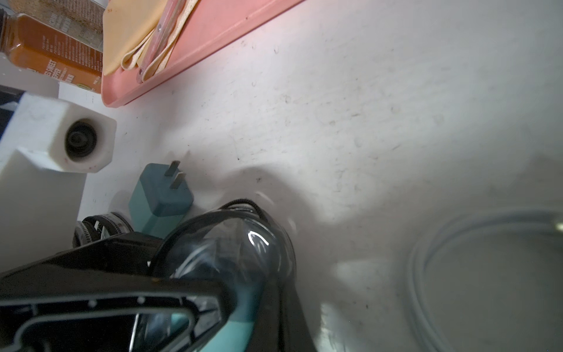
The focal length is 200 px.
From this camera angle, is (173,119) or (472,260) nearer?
(472,260)

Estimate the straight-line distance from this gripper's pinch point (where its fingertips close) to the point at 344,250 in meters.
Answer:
0.04

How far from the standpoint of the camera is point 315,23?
11.4 centimetres

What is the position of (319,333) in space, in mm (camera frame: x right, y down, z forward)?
(20, 75, 100)

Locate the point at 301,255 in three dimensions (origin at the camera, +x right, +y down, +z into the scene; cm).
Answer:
(1.2, 4.2, 10.8)

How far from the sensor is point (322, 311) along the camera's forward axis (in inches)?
3.94

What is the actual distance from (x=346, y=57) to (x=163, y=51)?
0.573 ft

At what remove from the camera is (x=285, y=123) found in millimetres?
119

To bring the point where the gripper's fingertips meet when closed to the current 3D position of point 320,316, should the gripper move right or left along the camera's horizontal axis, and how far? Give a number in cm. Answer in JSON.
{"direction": "right", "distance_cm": 2.0}

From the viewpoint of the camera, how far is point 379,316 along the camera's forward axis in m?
0.09

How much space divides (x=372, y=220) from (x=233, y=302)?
7.2cm

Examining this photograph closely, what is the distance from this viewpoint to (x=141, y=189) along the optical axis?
15.3 centimetres

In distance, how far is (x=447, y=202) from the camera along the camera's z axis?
78 millimetres

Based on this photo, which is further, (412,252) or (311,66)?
(311,66)

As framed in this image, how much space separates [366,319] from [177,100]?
20.8 cm

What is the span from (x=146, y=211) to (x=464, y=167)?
18.6cm

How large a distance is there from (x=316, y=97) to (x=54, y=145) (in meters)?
0.13

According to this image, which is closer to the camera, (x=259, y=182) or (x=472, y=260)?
(x=472, y=260)

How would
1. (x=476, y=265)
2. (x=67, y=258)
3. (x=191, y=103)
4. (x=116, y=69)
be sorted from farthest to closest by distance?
1. (x=116, y=69)
2. (x=191, y=103)
3. (x=67, y=258)
4. (x=476, y=265)

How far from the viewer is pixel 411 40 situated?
0.289 ft

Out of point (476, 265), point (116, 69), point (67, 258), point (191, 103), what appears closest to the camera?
point (476, 265)

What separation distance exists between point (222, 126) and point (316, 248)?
104mm

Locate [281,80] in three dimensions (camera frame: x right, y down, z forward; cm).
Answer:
(0.1, -5.5, 12.3)

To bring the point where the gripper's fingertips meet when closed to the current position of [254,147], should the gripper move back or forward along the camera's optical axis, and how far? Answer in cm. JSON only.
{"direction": "forward", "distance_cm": 3.6}

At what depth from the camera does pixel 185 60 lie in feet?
0.56

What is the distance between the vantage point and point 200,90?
0.17 meters

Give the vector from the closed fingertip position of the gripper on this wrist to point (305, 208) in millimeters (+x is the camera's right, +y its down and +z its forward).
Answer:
(14, -33, 14)
